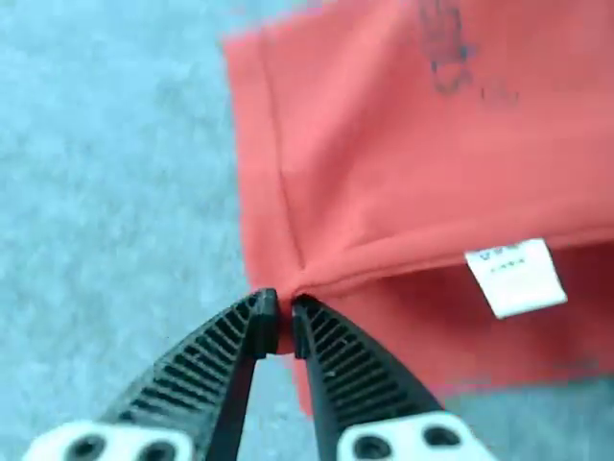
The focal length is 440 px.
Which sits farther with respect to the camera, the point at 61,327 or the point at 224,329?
the point at 61,327

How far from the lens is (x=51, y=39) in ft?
0.803

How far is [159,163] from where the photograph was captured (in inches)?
8.24

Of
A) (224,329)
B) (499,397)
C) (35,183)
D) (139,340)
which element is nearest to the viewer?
(224,329)

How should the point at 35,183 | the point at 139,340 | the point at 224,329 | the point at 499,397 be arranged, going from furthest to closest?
the point at 35,183 > the point at 139,340 > the point at 499,397 > the point at 224,329

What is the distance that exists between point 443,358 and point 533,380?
29mm

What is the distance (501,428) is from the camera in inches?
5.73

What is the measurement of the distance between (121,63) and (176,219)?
90 millimetres

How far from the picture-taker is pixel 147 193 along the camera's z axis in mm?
210

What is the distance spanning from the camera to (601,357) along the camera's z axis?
13.1cm

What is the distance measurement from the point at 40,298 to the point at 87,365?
46mm

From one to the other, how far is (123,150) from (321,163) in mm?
116

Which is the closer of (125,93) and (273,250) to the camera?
(273,250)

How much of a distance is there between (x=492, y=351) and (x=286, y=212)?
82 mm

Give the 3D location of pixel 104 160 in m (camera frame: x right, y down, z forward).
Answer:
(-0.097, -0.033, 0.221)

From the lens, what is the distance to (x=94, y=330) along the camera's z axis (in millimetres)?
210

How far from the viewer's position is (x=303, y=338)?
11.2 centimetres

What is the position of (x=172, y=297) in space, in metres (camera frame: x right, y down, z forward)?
(-0.056, 0.032, 0.197)

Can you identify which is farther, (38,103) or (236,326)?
(38,103)

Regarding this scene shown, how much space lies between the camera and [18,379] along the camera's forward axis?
0.224m

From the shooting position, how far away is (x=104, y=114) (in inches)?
8.85

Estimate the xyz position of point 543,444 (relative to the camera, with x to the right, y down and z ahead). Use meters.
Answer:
(0.080, 0.070, 0.141)
